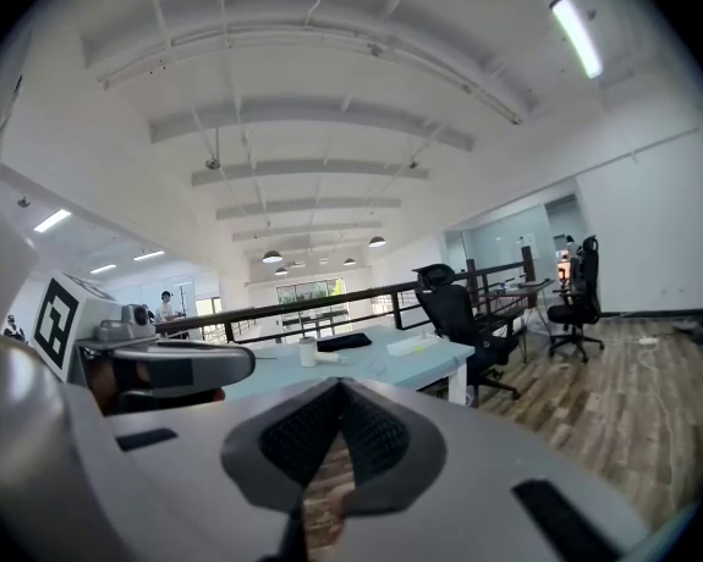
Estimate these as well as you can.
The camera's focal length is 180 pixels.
1. So how far away from us is the point at (207, 361) in this picture in feet?
0.3 feet.
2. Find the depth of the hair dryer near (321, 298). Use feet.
I can't find the hair dryer in this picture.
3. I'd like to know the distance between the point at (379, 326) and the chair near (459, 306). Use feet.
1.8 feet.
4. Distance of the point at (292, 143) from the lens in feet?
9.2 feet.
